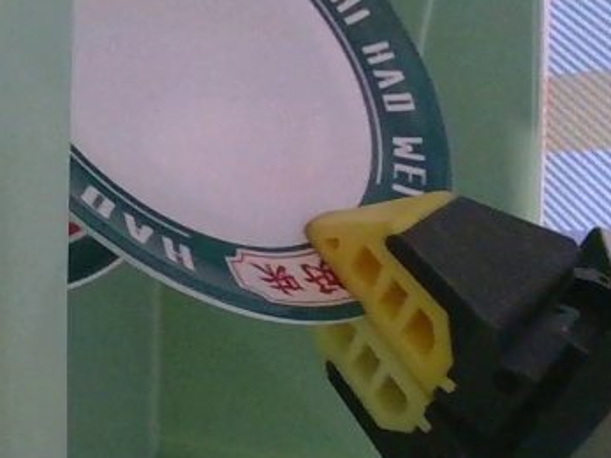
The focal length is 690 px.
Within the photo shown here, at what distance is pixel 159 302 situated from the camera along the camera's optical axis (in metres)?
0.367

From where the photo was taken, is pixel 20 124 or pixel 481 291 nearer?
pixel 20 124

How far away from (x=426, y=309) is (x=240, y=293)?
0.044 meters

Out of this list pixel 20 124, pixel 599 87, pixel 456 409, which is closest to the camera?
pixel 20 124

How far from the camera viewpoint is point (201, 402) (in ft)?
1.150

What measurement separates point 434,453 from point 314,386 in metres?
0.168

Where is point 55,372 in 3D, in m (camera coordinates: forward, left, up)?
(0.087, 0.033, -0.019)

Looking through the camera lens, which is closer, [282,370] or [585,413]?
[585,413]

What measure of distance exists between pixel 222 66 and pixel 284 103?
0.078 ft

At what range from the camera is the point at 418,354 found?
16.6 centimetres

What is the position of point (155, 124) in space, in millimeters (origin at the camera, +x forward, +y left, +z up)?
(193, 42, 29)

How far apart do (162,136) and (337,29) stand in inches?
3.47

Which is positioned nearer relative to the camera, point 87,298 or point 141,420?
point 87,298

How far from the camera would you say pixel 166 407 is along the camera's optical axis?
0.358m

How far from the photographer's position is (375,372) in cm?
18.0

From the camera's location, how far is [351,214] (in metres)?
0.193

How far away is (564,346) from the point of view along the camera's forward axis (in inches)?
6.27

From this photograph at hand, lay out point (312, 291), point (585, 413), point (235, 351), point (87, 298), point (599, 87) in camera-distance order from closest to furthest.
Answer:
point (585, 413), point (312, 291), point (87, 298), point (235, 351), point (599, 87)

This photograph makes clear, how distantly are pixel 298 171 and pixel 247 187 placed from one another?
2.1cm

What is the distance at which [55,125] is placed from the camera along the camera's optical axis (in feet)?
0.289

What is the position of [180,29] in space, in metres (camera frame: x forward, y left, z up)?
(0.211, 0.038, 0.061)

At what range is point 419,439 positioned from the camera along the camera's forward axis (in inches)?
6.60
